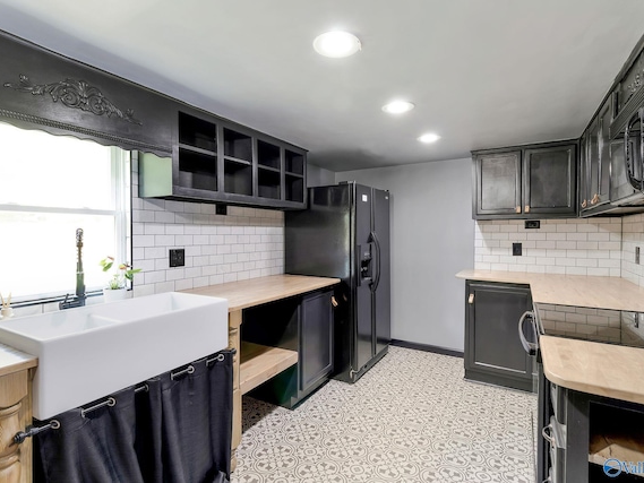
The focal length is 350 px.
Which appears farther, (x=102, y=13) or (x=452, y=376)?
(x=452, y=376)

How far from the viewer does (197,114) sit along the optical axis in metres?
2.14

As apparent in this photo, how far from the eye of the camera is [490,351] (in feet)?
10.2

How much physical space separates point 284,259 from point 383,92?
196 centimetres

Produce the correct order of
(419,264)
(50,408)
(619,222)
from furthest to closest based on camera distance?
1. (419,264)
2. (619,222)
3. (50,408)

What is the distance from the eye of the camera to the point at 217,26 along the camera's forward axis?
1343 mm

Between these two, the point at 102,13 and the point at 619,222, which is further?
the point at 619,222

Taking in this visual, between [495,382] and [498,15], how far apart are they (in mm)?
2898

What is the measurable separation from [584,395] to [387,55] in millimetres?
1467

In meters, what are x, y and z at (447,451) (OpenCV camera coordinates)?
(0.77, 1.29, 2.16)

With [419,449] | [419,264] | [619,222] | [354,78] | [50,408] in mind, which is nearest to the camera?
[50,408]

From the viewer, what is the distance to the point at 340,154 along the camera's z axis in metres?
3.56

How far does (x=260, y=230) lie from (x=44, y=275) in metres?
1.69

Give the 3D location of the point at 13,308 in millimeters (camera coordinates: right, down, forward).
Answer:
(-1473, 318, 1605)

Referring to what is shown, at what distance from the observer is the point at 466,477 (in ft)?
6.34

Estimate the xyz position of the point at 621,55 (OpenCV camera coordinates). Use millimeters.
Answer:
(1338, -830, 1603)

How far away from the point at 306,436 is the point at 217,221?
1683mm

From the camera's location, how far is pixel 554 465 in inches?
46.9

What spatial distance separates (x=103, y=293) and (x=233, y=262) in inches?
43.3

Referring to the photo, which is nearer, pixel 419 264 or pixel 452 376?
pixel 452 376

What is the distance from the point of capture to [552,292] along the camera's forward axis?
2.40 m

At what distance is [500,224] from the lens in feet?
11.8

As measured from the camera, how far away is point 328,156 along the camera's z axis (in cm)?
366
